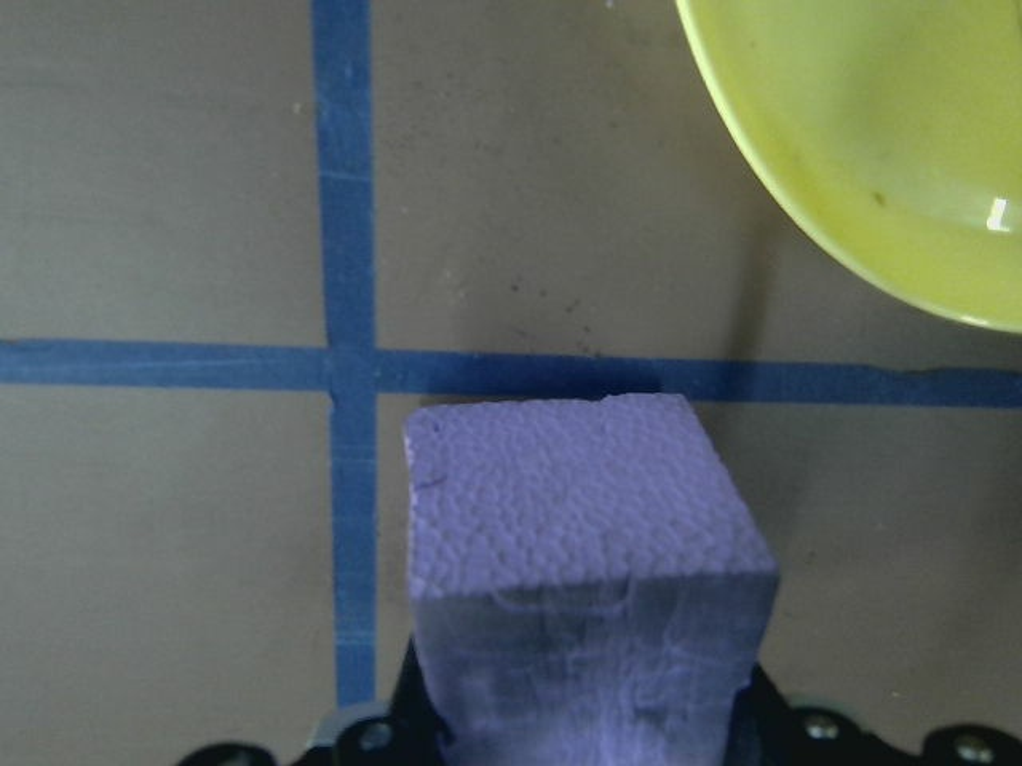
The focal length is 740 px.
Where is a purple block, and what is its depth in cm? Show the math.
Pixel: (583, 559)
Edge pixels: (409, 586), (776, 577)
Apparent span = sqrt((776 - 409)**2 + (586 - 577)**2) = 367 px
True span ~ 5.6 cm
Depth = focal length * true span / apparent span = 740 * 5.6 / 367 = 11.3 cm
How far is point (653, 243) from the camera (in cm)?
15.1
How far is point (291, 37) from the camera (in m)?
0.129
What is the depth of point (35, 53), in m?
0.125
